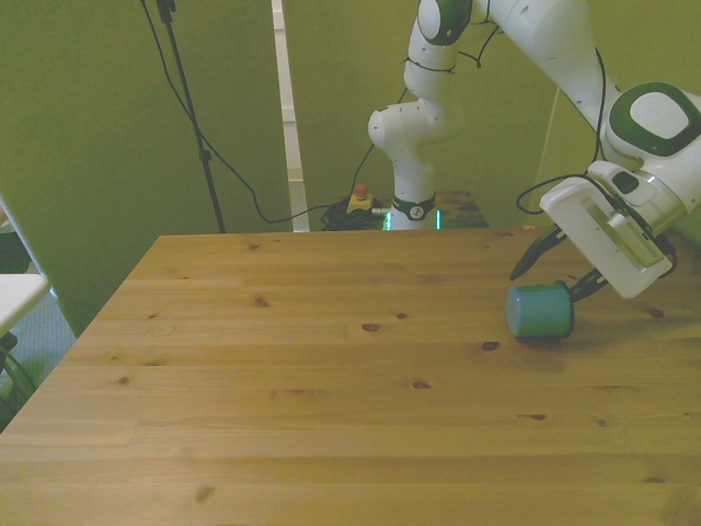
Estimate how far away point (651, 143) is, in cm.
55.8
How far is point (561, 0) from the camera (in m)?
0.630
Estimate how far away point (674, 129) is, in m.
0.545
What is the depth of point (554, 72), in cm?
70.6
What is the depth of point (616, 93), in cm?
69.2
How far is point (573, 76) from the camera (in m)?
0.705
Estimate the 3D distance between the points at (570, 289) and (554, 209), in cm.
13.8
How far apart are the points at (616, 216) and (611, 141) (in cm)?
10.9
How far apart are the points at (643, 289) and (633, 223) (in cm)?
10.8
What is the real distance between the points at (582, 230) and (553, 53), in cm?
29.0
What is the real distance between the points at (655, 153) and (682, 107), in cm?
6.0
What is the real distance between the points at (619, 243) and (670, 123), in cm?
16.2
